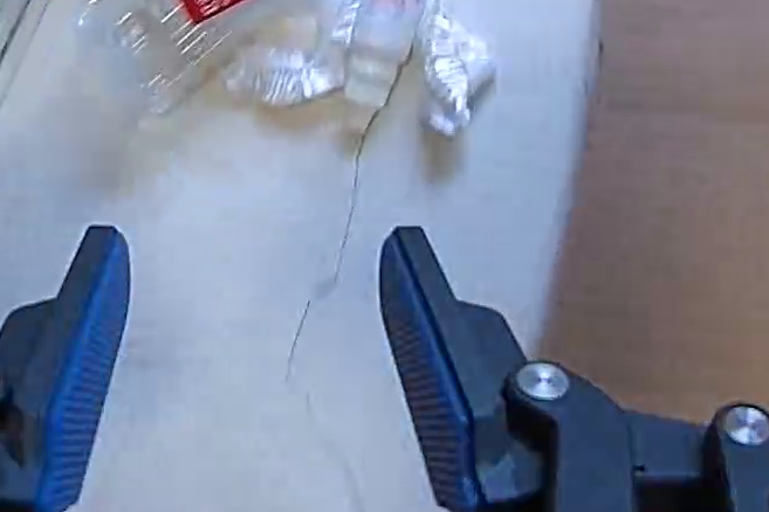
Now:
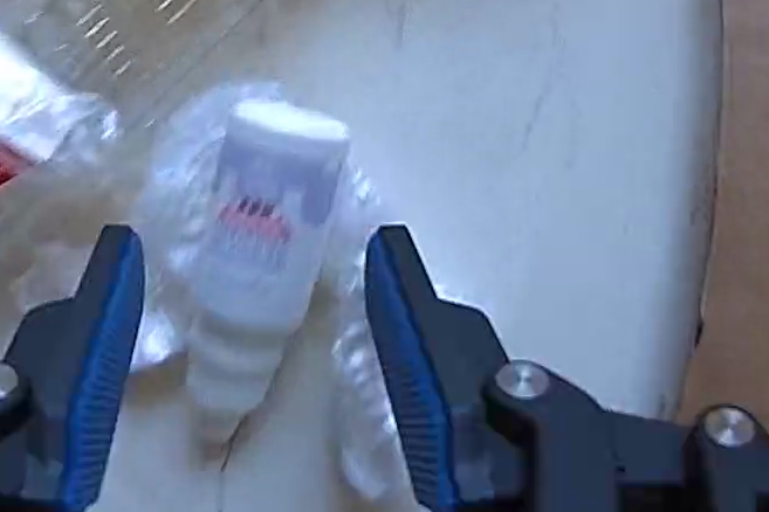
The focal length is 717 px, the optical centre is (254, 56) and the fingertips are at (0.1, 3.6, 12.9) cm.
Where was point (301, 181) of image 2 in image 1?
out of view
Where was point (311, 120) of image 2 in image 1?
out of view
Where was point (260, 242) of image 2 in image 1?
[391, 5]
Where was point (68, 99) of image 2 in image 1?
out of view
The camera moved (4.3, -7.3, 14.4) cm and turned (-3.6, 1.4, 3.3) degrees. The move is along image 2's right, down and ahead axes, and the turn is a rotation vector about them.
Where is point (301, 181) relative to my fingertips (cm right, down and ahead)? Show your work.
Same point in image 1: out of view, so can't triangulate
Depth: about 12.6 cm
Right of the camera = (x - centre x) * depth / focal length = (301 - 254) * 12.6 / 717 = 0.8 cm
Down from the camera = (y - centre y) * depth / focal length = (181 - 56) * 12.6 / 717 = 2.2 cm
From the fingertips = (right, down, depth) - fingertips = (0.8, 2.2, 12.6) - (0.1, 3.6, 12.9) = (0.7, -1.4, -0.3) cm
Between the fingers? maybe
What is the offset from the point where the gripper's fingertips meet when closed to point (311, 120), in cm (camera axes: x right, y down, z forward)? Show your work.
Same point in image 1: out of view, so can't triangulate
Depth: about 13.0 cm
Right of the camera = (x - centre x) * depth / focal length = (311 - 254) * 13.0 / 717 = 1.0 cm
Down from the camera = (y - centre y) * depth / focal length = (120 - 56) * 13.0 / 717 = 1.2 cm
From the fingertips = (right, down, depth) - fingertips = (1.0, 1.2, 13.0) - (0.1, 3.6, 12.9) = (0.9, -2.4, 0.1) cm
Between the fingers? no
